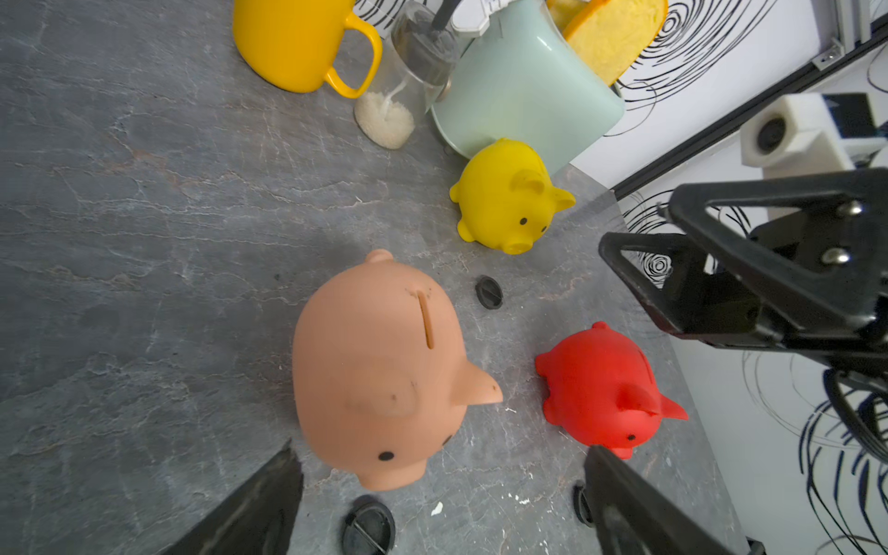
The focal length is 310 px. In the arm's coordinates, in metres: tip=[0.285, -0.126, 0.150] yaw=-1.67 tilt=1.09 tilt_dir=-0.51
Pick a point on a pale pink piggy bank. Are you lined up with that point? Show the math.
Pale pink piggy bank: at (386, 380)
Going straight down, the gripper lands at: (348, 457)
Offset right in the picture ~ 0.002 m
Offset up in the picture ~ 0.028 m
Picture right, in the arm's axes = (cos(yaw), sin(yaw)) = (cos(-1.67), sin(-1.67)) = (-0.099, -0.995)
Picture up, in the arm's axes = (-sin(yaw), cos(yaw)) = (0.995, -0.099)
Move = offset right * picture right + offset up * picture up = 0.002 * (-0.099, -0.995) + 0.028 * (0.995, -0.099) = (0.028, -0.005) m
New position = tip + move = (0.285, -0.126) + (0.028, -0.005) = (0.313, -0.131) m
Length of the move = sqrt(0.028**2 + (-0.005)**2) = 0.028 m
Lined up (within 0.02 m)? 0.028 >= 0.02, so no
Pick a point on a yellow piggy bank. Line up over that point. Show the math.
Yellow piggy bank: at (507, 195)
Going straight down, the gripper lands at: (348, 457)
Offset right in the picture ~ 0.133 m
Offset up in the picture ~ 0.216 m
Picture right, in the arm's axes = (cos(yaw), sin(yaw)) = (cos(-1.67), sin(-1.67)) = (-0.099, -0.995)
Picture up, in the arm's axes = (-sin(yaw), cos(yaw)) = (0.995, -0.099)
Move = offset right * picture right + offset up * picture up = 0.133 * (-0.099, -0.995) + 0.216 * (0.995, -0.099) = (0.202, -0.154) m
New position = tip + move = (0.285, -0.126) + (0.202, -0.154) = (0.487, -0.280) m
Length of the move = sqrt(0.202**2 + (-0.154)**2) = 0.254 m
Lined up before moving (within 0.02 m)? 0.254 >= 0.02, so no
